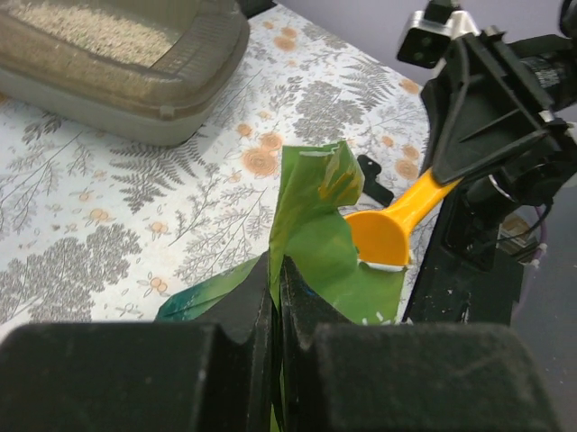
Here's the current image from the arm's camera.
Ranking the surface at <47, 311> and the surface at <50, 174> by depth, the farther comes out as the surface at <50, 174>.
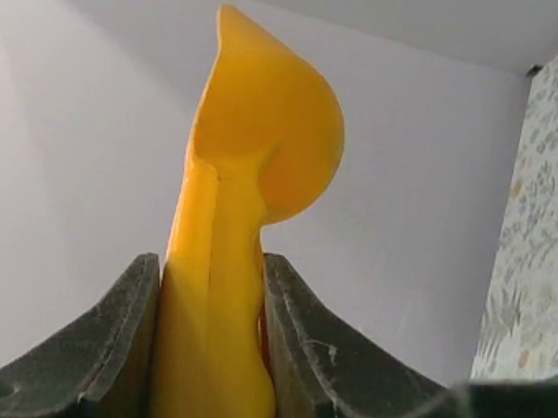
Ranking the surface at <333, 270> and the surface at <320, 415> by depth, the farther comes out as the surface at <333, 270>.
